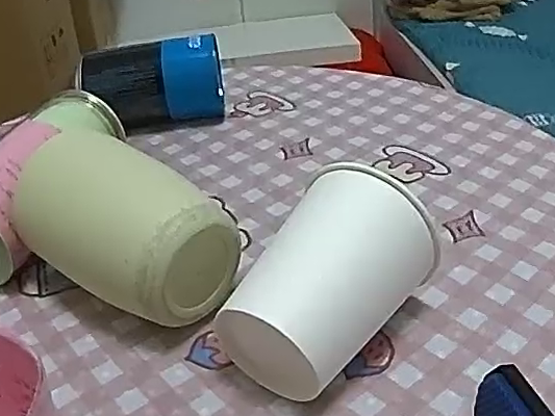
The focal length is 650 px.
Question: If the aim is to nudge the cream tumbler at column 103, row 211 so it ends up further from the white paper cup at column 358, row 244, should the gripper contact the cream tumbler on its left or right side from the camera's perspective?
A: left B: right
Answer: B

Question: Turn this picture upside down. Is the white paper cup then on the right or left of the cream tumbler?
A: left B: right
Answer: A

